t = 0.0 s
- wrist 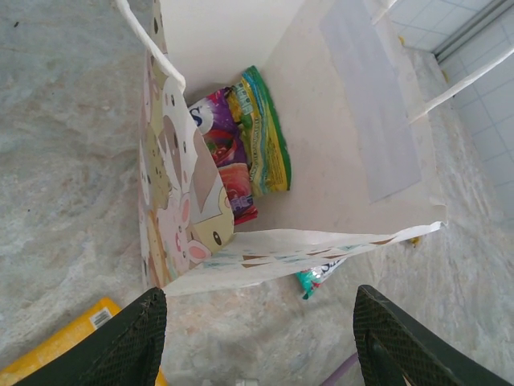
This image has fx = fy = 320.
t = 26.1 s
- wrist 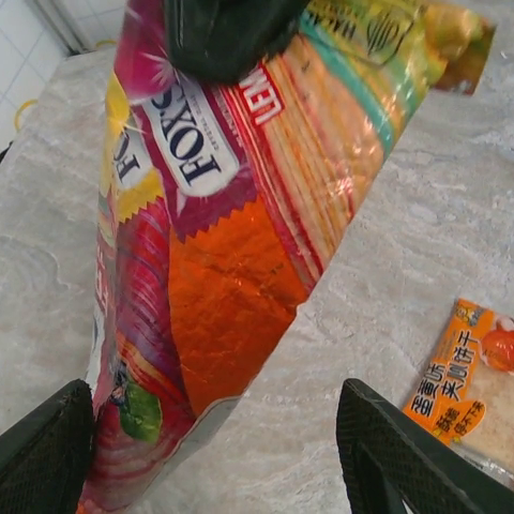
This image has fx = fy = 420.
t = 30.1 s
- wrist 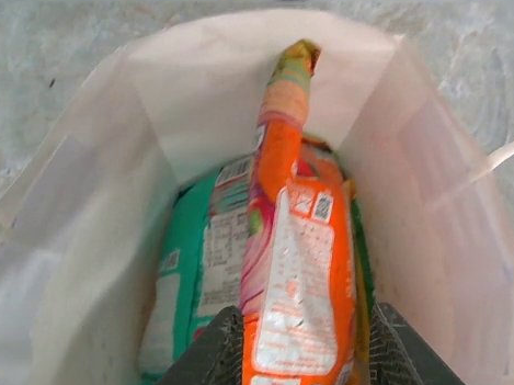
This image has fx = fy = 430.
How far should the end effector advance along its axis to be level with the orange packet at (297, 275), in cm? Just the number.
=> 8.7
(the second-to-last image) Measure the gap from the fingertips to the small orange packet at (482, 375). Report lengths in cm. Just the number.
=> 23.4
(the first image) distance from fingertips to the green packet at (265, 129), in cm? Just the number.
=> 23.3
